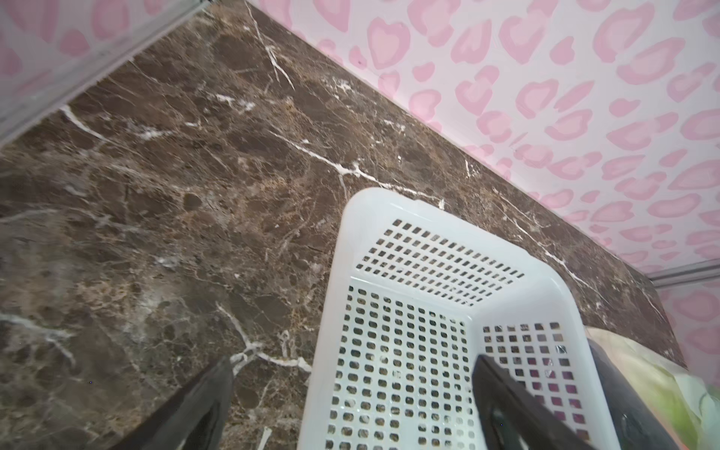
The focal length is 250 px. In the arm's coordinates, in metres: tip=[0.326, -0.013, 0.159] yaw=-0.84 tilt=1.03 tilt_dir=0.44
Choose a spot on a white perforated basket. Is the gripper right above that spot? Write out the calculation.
White perforated basket: pixel (438, 294)
Spot straight below the gripper: (270, 372)
Offset right in the picture ≈ 0.169 m
Offset up in the picture ≈ 0.070 m
Picture right, in the arm's axes = (cos(yaw), sin(yaw)) = (cos(-0.84), sin(-0.84)) = (0.667, -0.745)
Picture up, in the arm's axes = (-sin(yaw), cos(yaw)) = (0.745, 0.667)
Move = offset right × picture right + offset up × picture up = 0.169 × (0.667, -0.745) + 0.070 × (0.745, 0.667) = (0.165, -0.079) m
Goal = tip + move = (0.326, -0.013) + (0.165, -0.079) = (0.491, -0.092) m
Distance to move = √(0.165² + (-0.079)²) = 0.183 m
Lined up (within 0.02 m)? 0.183 ≥ 0.02, so no
